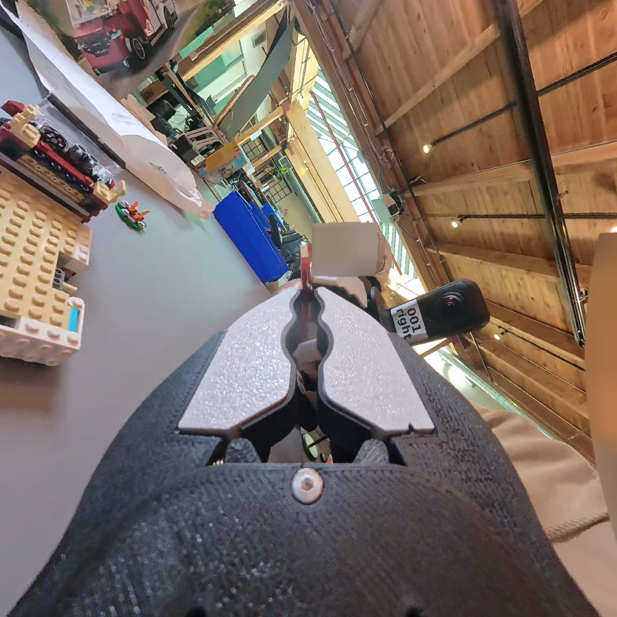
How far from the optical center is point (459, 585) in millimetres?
39

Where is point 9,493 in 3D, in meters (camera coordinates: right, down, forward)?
(-0.110, 0.068, 0.095)

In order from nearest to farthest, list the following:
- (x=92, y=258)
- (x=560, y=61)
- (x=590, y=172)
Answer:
1. (x=92, y=258)
2. (x=560, y=61)
3. (x=590, y=172)

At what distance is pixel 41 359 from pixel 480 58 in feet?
13.219

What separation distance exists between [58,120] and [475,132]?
166.74 inches

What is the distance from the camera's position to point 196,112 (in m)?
2.963

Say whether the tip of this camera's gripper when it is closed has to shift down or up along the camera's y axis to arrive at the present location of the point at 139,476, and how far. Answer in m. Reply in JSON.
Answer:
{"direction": "down", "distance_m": 0.044}

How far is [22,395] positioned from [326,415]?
0.139m

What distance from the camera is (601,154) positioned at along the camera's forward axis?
2018 mm

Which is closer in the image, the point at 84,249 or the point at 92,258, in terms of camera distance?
the point at 84,249

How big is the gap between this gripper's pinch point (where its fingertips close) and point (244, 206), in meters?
0.745

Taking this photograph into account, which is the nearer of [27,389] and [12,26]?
[27,389]

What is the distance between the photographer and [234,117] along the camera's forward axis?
1015mm

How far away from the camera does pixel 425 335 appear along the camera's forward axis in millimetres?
243

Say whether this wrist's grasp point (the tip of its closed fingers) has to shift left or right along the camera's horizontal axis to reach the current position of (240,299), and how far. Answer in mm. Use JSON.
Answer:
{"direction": "left", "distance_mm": 123}

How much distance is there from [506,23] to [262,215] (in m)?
2.314

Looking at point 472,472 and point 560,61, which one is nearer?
point 472,472

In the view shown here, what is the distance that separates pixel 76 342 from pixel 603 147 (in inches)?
132.12

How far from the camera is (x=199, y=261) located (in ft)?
1.289

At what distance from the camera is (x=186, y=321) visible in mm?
268

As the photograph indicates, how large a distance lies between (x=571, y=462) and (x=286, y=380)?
0.404 metres

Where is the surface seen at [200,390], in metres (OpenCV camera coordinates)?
(-0.031, 0.023, 0.073)

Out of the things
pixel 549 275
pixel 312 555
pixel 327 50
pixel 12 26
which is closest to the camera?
pixel 312 555

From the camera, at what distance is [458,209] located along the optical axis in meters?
4.246

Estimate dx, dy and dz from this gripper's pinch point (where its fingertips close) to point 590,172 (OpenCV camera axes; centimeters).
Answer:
(252.8, -121.0, 217.3)

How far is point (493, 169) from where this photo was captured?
314.1 cm

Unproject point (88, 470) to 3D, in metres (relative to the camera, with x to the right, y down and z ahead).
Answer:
(-0.103, 0.076, 0.121)
